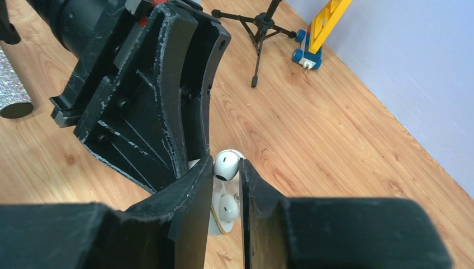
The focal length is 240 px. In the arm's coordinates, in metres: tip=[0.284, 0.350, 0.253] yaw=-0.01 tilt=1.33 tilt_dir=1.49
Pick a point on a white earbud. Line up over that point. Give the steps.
White earbud: at (227, 204)
Spot straight below the gripper: (225, 162)
Error right in the image ≈ 0.004 m
Error up in the image ≈ -0.023 m
Image right, in the arm's axes = (cos(yaw), sin(yaw)) = (cos(-0.01), sin(-0.01)) = (1.000, -0.010)
Image up, in the arm's axes = (-sin(yaw), cos(yaw)) = (0.010, 1.000)
Move = error right * image right + error up * image up = 0.004 * (1.000, -0.010) + (-0.023) * (0.010, 1.000) = (0.004, -0.023) m
New position = tip + move = (0.284, 0.350) + (0.004, -0.023) = (0.288, 0.327) m
Length of the move = sqrt(0.004^2 + (-0.023)^2) = 0.023 m
Lined up already (within 0.02 m)? 0.023 >= 0.02, so no
